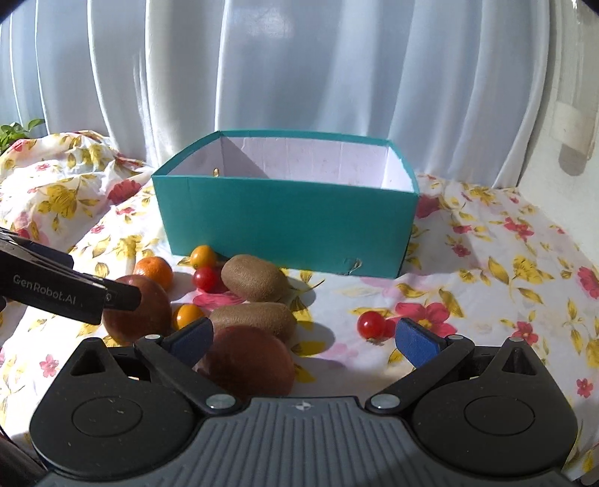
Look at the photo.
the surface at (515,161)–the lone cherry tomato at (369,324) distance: 0.616m
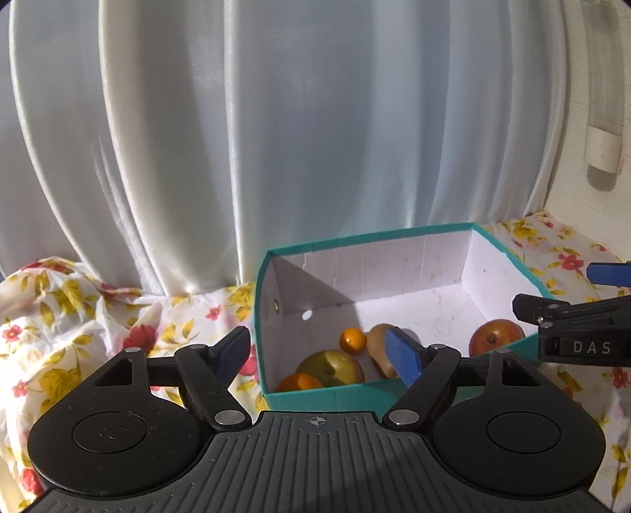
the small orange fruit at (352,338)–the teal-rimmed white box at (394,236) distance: 0.140m
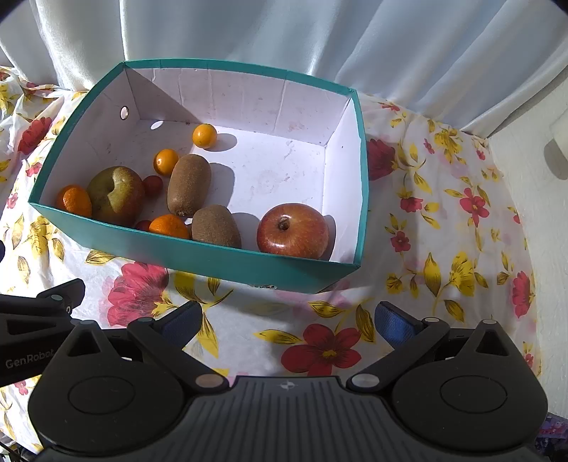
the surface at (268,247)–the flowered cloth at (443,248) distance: 0.251m
